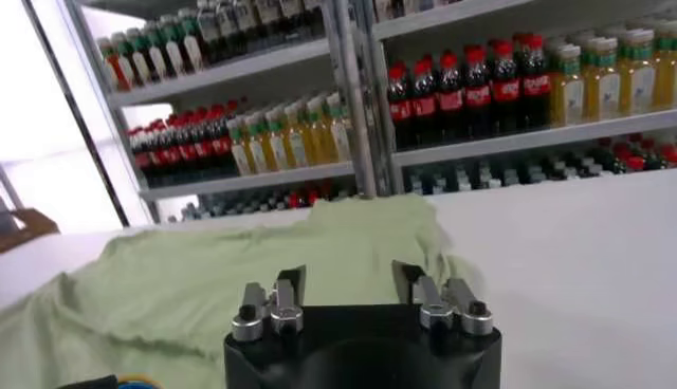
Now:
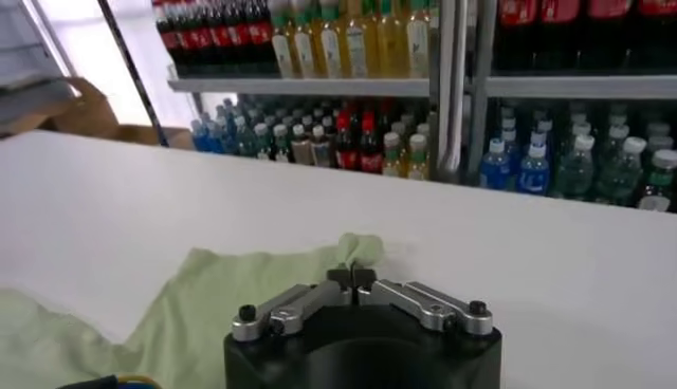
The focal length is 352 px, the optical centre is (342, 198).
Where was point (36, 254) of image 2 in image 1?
[114, 283]
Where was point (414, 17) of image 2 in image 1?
[334, 122]
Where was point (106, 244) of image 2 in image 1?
[163, 268]
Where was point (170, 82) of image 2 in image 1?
[141, 194]
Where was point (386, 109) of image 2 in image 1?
[326, 189]
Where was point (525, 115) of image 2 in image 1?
[427, 179]
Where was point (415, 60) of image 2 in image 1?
[340, 150]
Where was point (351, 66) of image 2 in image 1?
[295, 159]
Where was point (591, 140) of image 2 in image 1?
[469, 185]
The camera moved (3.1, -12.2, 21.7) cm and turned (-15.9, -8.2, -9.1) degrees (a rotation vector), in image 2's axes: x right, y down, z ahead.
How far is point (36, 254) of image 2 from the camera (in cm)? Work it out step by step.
Same point in image 1: (114, 283)
Lens distortion: small
Without the rotation = (114, 283) rotated by (15.9, 8.2, 9.1) degrees = (180, 152)
Disparity in x = 180 - 36 = 144 px
Pixels from centre = 180 - 342 = -162 px
Depth = (focal length * move right - pixels from centre * move ahead) / disparity = (352 * 3.1 - (-162) * 21.7) / 144 = (1091.2 - (-3515.4)) / 144 = 4606.6 / 144 = 32.0 cm
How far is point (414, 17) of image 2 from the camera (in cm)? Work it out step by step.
Same point in image 1: (334, 122)
Lens distortion: small
Without the rotation = (334, 122) rotated by (15.9, 8.2, 9.1) degrees = (409, 13)
Disparity in x = 409 - 414 = -5 px, too small to triangulate
Estimated depth ~ 73.5 cm
